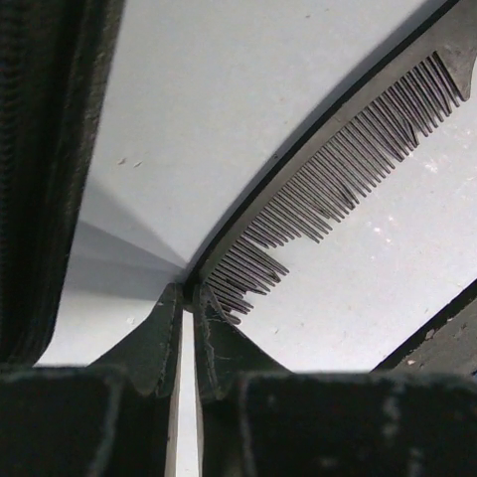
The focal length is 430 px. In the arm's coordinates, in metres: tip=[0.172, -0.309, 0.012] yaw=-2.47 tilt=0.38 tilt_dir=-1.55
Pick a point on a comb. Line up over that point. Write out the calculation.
Comb: pixel (391, 109)
Where the gripper would land: (186, 286)
Error right in the image ≈ 0.066 m
Error up in the image ≈ 0.059 m
Image right, in the arm's axes = (cos(yaw), sin(yaw)) = (cos(-2.47), sin(-2.47)) = (-0.783, -0.622)
Image up, in the arm's axes = (-sin(yaw), cos(yaw)) = (0.622, -0.783)
Move = error right × image right + error up × image up = 0.066 × (-0.783, -0.622) + 0.059 × (0.622, -0.783) = (-0.015, -0.087) m
New position = tip + move = (0.172, -0.309) + (-0.015, -0.087) = (0.157, -0.396) m
Distance to move = √((-0.015)² + (-0.087)²) = 0.088 m
Lined up to begin with (within 0.02 m)? 0.088 ≥ 0.02, so no
